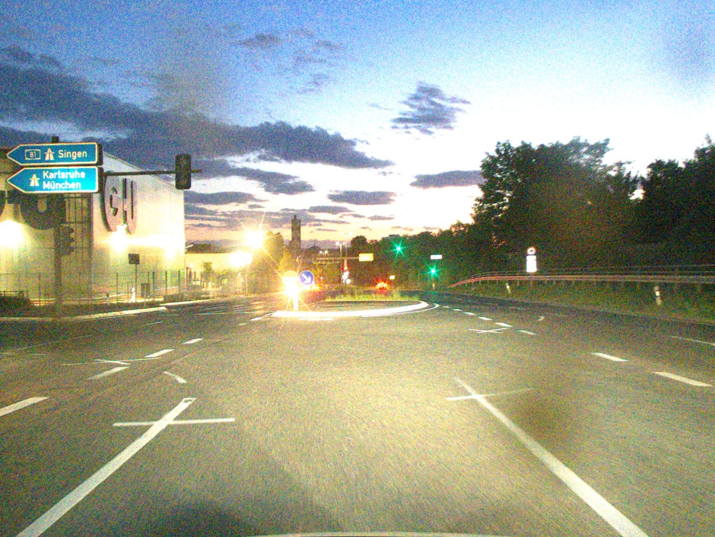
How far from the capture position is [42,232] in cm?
5699

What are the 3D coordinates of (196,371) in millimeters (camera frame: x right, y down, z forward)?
(-2609, 1591, 11667)

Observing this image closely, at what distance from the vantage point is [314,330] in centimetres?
2063

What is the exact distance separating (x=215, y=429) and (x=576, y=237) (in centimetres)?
5290

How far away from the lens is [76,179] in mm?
28860

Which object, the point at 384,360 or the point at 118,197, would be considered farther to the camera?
the point at 118,197

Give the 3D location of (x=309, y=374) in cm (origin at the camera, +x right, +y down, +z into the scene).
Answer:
(-76, 161, 1150)

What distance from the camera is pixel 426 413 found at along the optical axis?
817 cm

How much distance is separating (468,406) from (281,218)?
67.3ft

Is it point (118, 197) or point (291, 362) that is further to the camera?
point (118, 197)

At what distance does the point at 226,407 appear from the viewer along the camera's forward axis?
28.2ft

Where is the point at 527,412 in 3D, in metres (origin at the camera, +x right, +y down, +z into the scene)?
(1.98, 1.60, 8.42)

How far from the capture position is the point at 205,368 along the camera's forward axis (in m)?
12.2

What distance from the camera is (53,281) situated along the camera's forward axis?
57.1 m

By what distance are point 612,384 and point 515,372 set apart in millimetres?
1704

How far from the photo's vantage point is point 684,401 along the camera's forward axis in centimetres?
917

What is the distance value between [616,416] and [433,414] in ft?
6.71

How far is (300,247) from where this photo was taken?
1134 inches

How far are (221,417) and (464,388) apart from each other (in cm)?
370

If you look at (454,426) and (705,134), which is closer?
(454,426)

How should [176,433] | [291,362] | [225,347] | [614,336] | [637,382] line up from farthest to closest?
[614,336], [225,347], [291,362], [637,382], [176,433]

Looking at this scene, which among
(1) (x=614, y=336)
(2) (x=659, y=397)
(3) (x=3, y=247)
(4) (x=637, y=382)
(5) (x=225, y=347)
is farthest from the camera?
(3) (x=3, y=247)

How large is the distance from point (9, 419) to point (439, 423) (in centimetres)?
470
